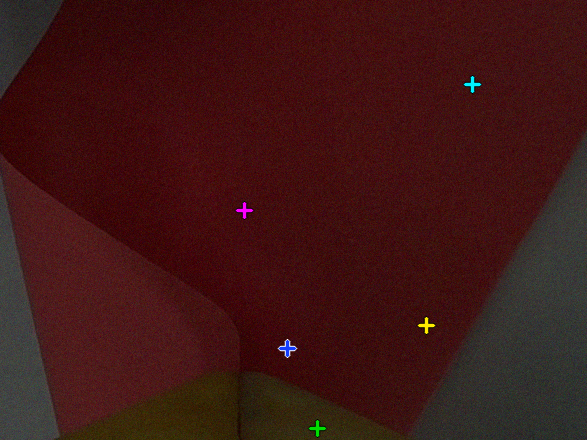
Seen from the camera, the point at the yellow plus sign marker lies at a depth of 94 millimetres.
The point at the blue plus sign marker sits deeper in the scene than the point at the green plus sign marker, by 28 millimetres.
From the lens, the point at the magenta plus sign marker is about 104 millimetres away.
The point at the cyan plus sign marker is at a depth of 87 millimetres.
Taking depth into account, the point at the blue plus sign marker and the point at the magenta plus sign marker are 25 millimetres apart.
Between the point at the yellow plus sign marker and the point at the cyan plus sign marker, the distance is 36 millimetres.
